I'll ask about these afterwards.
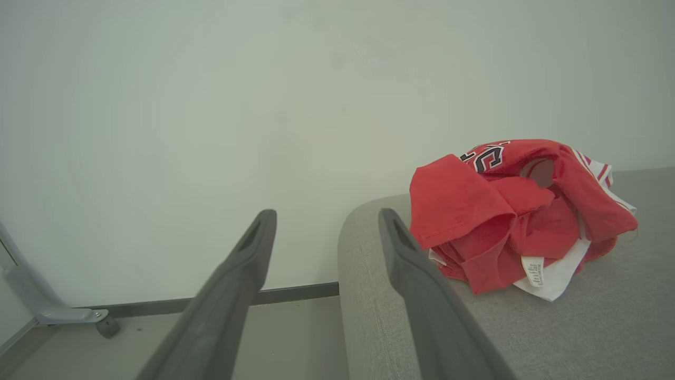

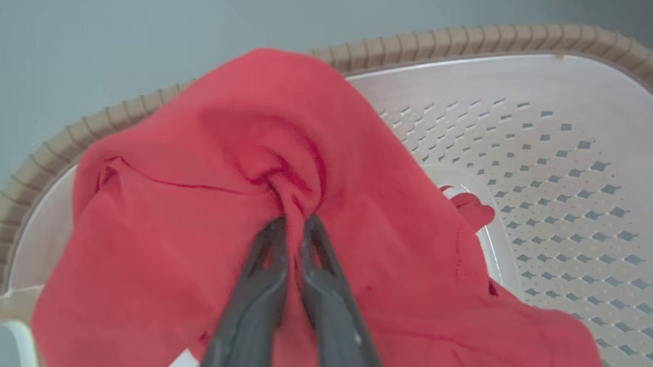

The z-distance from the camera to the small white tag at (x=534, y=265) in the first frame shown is 0.255 metres.
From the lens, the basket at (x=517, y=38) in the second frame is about 0.176 metres away.
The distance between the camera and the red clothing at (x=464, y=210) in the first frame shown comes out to 0.271 metres.
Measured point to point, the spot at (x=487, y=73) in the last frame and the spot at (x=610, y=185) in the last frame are 0.090 metres apart.
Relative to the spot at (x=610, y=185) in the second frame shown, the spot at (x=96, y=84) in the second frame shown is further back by 0.104 metres.
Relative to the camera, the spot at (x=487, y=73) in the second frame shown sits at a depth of 0.194 metres.
